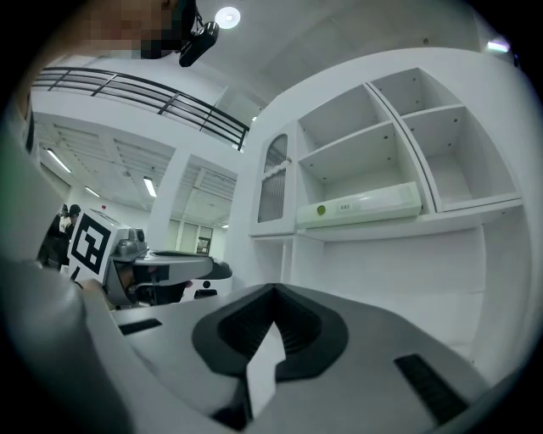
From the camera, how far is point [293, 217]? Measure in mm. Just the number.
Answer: 456
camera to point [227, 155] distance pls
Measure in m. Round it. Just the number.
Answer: 1.84
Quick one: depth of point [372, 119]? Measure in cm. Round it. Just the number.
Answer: 49
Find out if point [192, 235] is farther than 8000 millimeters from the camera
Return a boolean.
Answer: false
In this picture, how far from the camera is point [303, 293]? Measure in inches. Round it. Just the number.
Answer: 3
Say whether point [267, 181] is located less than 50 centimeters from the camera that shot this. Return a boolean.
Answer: false
